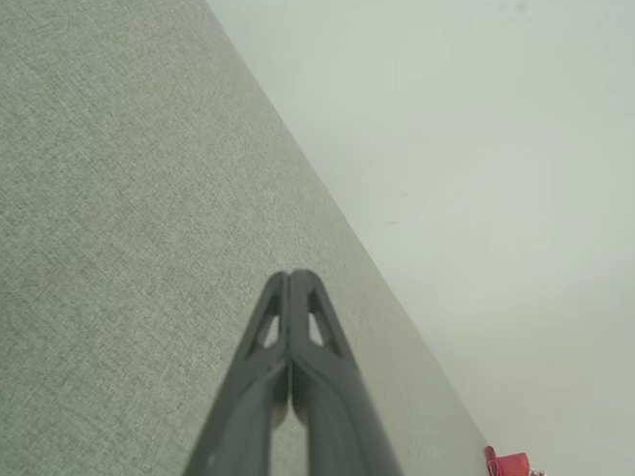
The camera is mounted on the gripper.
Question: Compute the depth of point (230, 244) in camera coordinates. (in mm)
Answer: The camera is 321 mm from point (230, 244).

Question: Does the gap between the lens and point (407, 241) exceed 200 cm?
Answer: nope

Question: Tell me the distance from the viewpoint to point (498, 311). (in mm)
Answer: Depth: 739 mm.

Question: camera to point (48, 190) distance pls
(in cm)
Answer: Approximately 20.3 cm.

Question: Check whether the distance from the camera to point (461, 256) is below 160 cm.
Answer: yep

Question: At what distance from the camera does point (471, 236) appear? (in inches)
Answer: Somewhere near 27.0 in.

